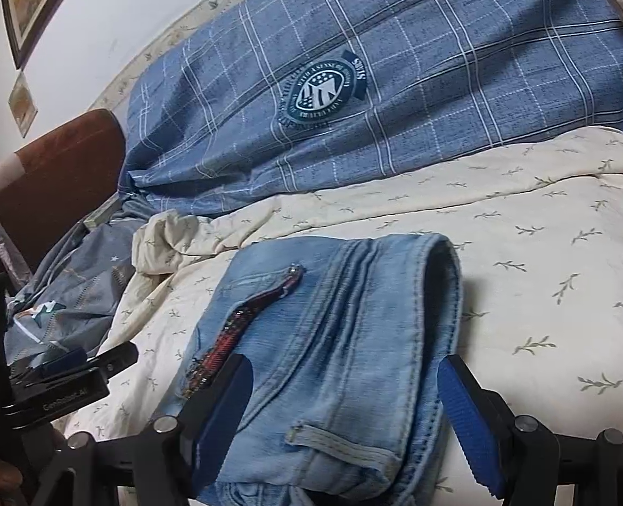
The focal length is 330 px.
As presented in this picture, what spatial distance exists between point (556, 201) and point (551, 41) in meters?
0.29

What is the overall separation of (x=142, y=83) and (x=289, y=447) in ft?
2.74

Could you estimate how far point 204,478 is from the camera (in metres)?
0.07

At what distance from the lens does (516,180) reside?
0.958ft

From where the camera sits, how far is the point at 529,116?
33.1 centimetres

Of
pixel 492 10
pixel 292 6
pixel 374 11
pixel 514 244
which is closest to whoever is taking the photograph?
pixel 514 244

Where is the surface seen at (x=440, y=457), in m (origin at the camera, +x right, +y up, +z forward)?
(0.063, -0.103, 0.133)

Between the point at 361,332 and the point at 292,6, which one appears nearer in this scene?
the point at 361,332

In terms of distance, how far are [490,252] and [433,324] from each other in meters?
0.10

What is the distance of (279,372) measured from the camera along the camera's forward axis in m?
0.18

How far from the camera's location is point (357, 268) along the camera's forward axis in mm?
201

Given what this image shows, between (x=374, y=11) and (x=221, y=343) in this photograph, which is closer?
(x=221, y=343)

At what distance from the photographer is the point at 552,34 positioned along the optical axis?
293mm

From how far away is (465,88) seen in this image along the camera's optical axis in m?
0.37

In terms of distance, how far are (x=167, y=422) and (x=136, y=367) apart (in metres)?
0.33

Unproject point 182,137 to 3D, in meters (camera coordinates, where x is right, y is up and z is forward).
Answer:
(-0.278, 0.247, 0.629)

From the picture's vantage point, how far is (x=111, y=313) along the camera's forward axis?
466 mm

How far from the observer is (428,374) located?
0.512 feet

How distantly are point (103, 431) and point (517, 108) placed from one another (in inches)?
25.37

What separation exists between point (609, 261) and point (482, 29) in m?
0.36

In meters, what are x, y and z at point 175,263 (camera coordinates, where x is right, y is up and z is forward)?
(-0.231, -0.016, 0.521)

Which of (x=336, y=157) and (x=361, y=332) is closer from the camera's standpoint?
(x=361, y=332)

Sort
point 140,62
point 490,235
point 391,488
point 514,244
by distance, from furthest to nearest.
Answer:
point 140,62, point 490,235, point 514,244, point 391,488
